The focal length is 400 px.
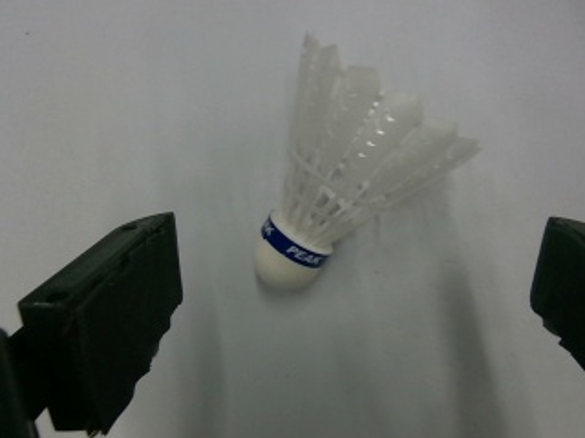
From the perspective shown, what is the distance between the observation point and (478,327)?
0.437ft

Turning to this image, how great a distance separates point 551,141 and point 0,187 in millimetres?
242

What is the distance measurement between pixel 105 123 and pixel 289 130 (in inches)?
3.52

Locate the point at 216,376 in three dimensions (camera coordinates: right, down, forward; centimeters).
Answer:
(-2.9, 6.2, 15.6)

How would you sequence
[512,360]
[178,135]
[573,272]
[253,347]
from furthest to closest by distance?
[178,135], [253,347], [512,360], [573,272]

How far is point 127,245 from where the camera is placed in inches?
3.26

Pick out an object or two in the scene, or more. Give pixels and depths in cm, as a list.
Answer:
- shuttlecock (353, 179): 11.4 cm

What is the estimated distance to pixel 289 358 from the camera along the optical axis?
14.9cm

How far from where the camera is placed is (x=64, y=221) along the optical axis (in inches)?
7.34

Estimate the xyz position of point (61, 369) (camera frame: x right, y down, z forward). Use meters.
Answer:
(-0.037, 0.025, 0.067)

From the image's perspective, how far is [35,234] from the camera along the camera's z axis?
19.0 centimetres

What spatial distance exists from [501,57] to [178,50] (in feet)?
0.454

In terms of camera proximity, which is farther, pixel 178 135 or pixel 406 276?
pixel 178 135

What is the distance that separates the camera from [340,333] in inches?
5.74

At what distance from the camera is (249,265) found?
160 millimetres

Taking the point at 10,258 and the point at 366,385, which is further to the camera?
the point at 10,258

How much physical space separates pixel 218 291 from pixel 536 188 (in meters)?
0.126

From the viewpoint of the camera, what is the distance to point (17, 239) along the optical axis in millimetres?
192
